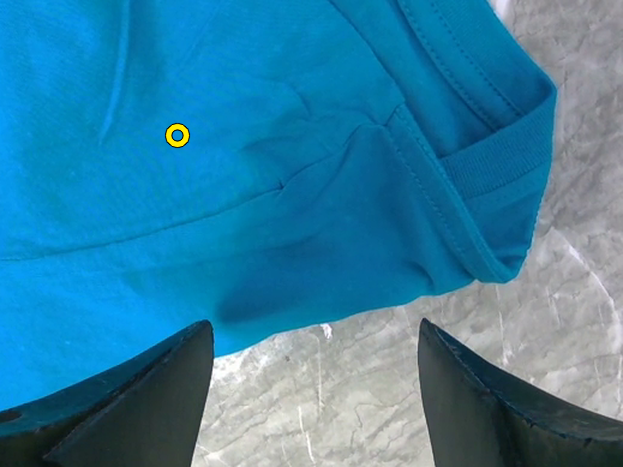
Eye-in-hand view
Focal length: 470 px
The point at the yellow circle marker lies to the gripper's left.
